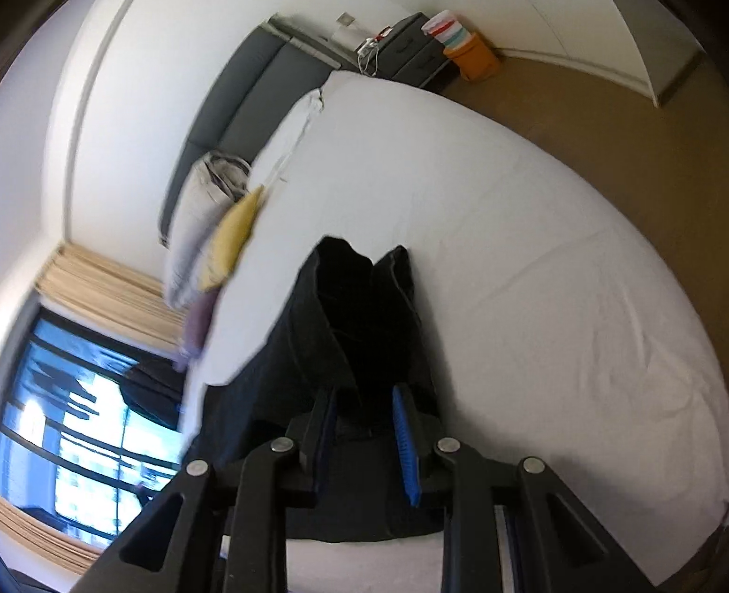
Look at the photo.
quick check: the spot at (441, 248) or the spot at (326, 127) closer to cam?
=> The spot at (441, 248).
How far from the camera would you say the spot at (172, 182) is? (Unit: metres)
=> 1.844 m.
what is distance of the spot at (491, 527) to the camera
(Unit: metres)
=> 0.042 m.
